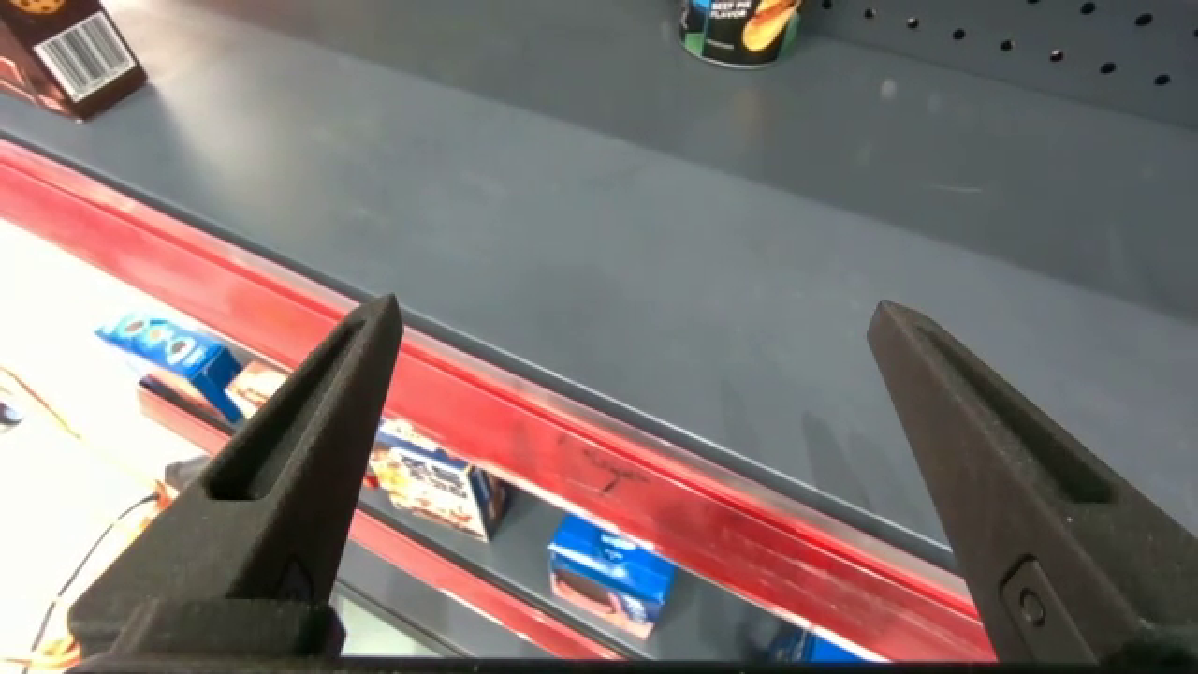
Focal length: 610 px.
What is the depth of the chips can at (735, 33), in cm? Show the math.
True span: about 6.2 cm
Edge pixels: (680, 33), (785, 33)
Apparent span = 785 - 680 = 105 px
Depth = focal length * true span / apparent span = 610 * 6.2 / 105 = 36.0 cm
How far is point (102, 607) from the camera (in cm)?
6.3
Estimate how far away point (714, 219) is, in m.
0.286
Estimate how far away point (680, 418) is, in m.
0.228
